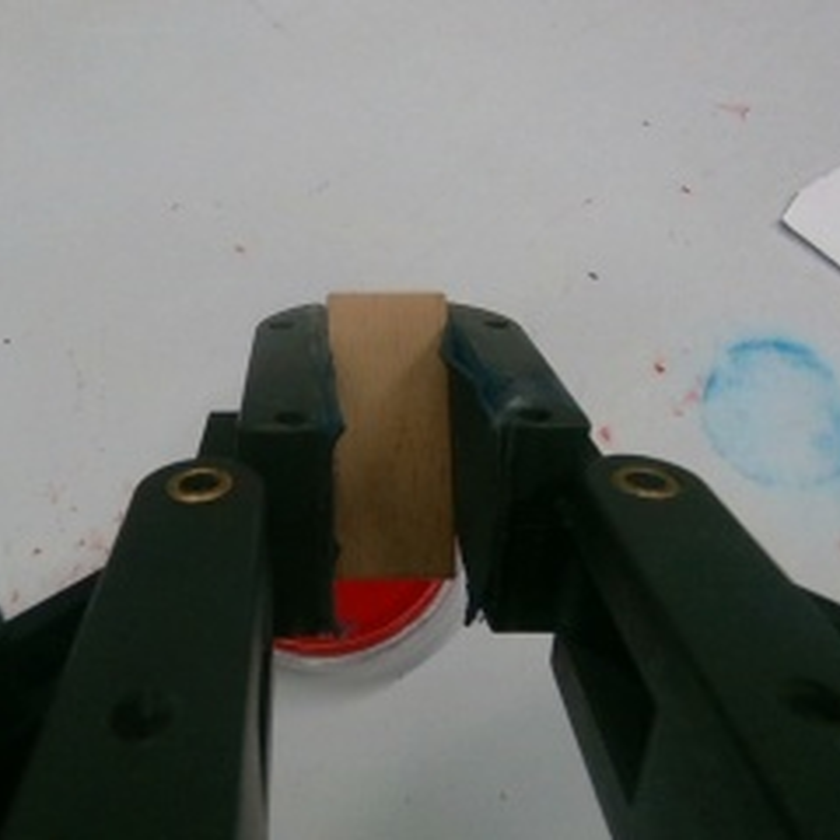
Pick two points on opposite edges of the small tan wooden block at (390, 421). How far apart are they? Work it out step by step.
Actual size ≈ 3.7 cm
Edges: (386, 296), (395, 576)
Apparent size = √((395 − 386)² + (576 − 296)²) = 280 px
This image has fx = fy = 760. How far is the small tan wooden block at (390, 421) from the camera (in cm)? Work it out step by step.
Distance = focal length × actual size / apparent size = 760 × 3.7 / 280 = 10.0 cm
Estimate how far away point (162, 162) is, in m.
0.282
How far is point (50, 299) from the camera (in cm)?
26.0
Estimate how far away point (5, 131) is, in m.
0.294
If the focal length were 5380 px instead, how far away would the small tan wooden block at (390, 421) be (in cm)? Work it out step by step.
Distance = focal length × actual size / apparent size = 5380 × 3.7 / 280 = 71.1 cm
